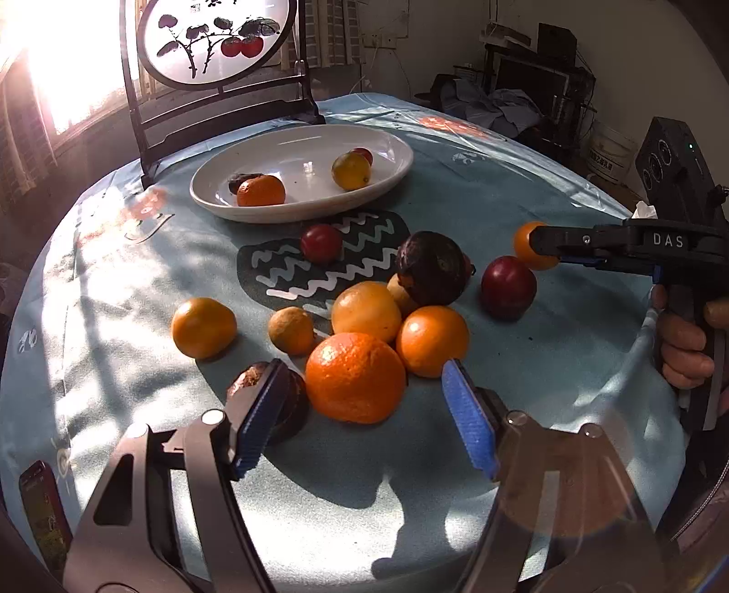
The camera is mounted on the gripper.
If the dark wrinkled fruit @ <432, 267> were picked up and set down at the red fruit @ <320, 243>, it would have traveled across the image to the left.
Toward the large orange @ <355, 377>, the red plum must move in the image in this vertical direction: down.
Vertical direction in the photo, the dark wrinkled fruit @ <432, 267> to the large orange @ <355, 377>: down.
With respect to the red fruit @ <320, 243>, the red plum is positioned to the right in the frame.
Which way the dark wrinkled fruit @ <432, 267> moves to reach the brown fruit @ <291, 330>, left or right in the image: left.
